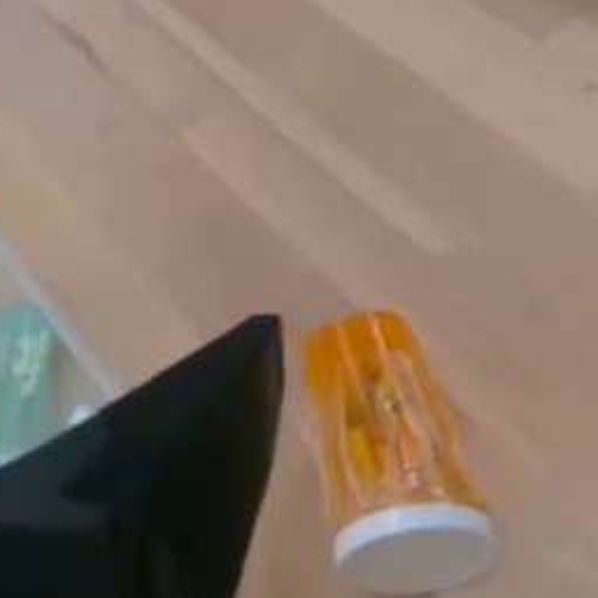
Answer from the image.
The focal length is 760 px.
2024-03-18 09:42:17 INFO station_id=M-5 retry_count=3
Can I get the width of the orange medicine bottle @ (382, 438)? Tell me briefly.
Close to 3.9 centimetres.
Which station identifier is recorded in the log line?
The recorded station identifier is M-5.
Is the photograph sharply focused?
No, the photograph is somewhat blurred and lacks fine detail.
Before I go further, how long is the orange medicine bottle @ (382, 438)? Tell me briefly.
Roughly 8.4 centimetres at its longest.
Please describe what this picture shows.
The picture shows a translucent orange container with a white lid lying on a light wooden surface, beside a dark pointed shape in the lower left and a partly visible pale green object at the left edge.
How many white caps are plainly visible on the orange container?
There is one white cap on the orange container.
